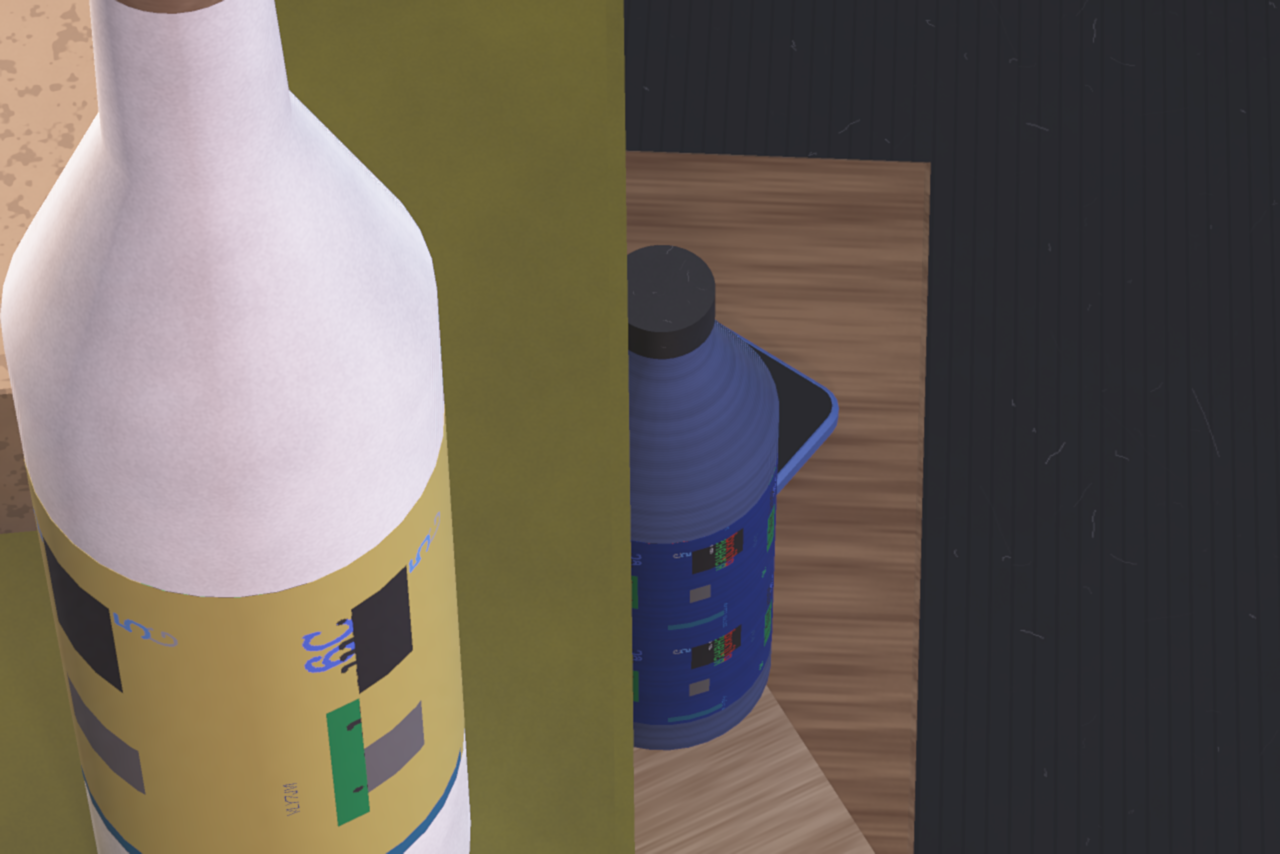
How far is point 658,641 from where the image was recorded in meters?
1.50

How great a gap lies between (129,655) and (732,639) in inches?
23.74

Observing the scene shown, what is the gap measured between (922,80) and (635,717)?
1179 mm

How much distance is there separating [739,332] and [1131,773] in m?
0.84

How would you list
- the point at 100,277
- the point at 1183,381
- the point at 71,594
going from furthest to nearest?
the point at 1183,381
the point at 71,594
the point at 100,277

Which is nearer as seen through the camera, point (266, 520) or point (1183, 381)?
point (266, 520)

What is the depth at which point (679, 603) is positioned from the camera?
1482mm

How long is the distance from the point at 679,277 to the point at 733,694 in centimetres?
17.7

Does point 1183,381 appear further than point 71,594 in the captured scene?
Yes

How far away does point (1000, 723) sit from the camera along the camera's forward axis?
2451 millimetres

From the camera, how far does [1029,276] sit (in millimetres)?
2602

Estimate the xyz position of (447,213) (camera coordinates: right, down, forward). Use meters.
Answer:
(-0.043, -0.047, 1.130)

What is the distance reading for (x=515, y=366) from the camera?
3.629 feet

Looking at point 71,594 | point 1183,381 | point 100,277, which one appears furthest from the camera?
point 1183,381

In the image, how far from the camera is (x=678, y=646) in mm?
1501

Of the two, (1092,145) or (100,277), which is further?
(1092,145)

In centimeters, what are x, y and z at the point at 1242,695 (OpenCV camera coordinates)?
(29.1, 13.0, 245.9)

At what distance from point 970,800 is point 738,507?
993 millimetres

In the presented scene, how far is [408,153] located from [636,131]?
1.52 meters

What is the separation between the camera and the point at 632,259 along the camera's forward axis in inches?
55.72

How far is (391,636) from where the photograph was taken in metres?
0.93

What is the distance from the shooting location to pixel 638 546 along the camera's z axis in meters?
1.46

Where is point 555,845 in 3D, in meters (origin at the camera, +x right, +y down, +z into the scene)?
(-0.017, 0.085, 1.038)
